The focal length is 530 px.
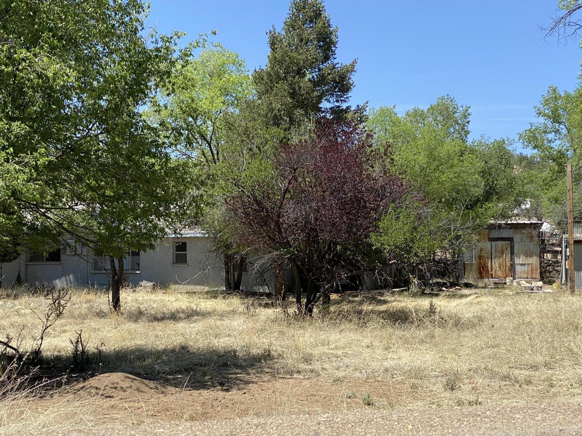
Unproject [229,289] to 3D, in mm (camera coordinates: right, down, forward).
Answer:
(-2606, 3037, 22594)

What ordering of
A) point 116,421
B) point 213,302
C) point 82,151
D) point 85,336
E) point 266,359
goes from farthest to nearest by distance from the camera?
point 213,302
point 85,336
point 266,359
point 82,151
point 116,421

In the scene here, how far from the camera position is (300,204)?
12578mm

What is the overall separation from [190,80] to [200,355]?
5.63m

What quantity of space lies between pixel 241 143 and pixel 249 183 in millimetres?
3348

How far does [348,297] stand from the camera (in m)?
20.6

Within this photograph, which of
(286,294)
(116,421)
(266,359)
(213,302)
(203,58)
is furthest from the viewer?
(203,58)

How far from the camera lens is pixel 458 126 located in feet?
137

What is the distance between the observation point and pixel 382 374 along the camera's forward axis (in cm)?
816

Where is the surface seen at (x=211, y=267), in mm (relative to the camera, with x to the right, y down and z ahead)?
(-3539, 2185, 23641)

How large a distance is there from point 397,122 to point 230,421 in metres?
26.6

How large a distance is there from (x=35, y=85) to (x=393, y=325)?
884 centimetres

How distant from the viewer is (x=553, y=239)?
2577 cm

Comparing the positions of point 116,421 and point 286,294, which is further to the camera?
point 286,294

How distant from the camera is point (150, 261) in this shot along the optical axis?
2436 centimetres

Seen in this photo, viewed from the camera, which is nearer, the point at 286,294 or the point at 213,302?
the point at 213,302

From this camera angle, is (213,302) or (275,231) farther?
(213,302)

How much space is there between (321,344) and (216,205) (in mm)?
7277

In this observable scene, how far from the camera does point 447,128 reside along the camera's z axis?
40.4 m

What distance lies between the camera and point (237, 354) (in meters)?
9.91

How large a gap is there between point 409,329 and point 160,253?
15.1 metres

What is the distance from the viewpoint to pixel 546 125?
34.1 m

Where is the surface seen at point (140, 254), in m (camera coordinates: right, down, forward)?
(-6.91, 1.68, 24.58)
